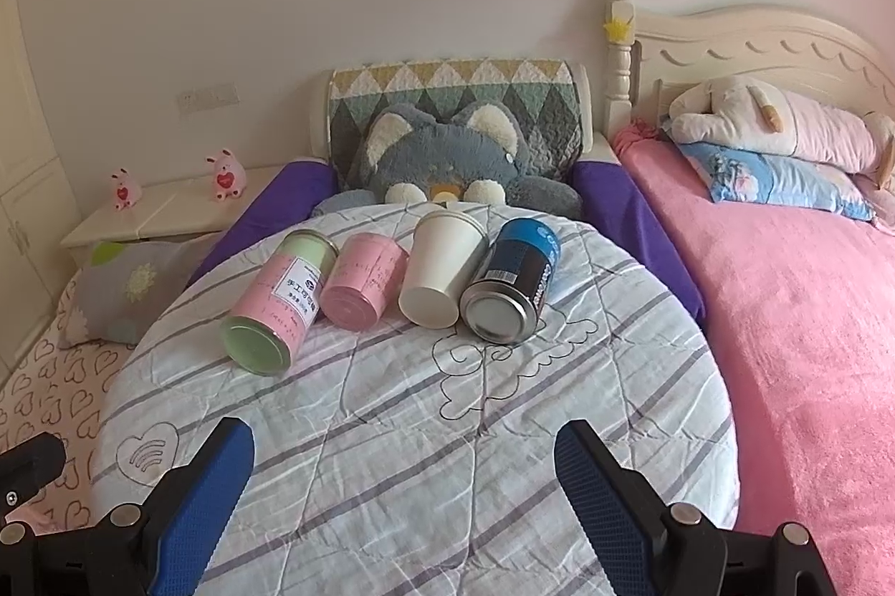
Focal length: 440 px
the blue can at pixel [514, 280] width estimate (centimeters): 6
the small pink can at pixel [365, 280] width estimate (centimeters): 6
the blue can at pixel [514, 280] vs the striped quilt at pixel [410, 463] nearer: striped quilt
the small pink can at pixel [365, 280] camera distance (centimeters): 37
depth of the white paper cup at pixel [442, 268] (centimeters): 36
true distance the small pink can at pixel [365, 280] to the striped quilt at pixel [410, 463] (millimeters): 157
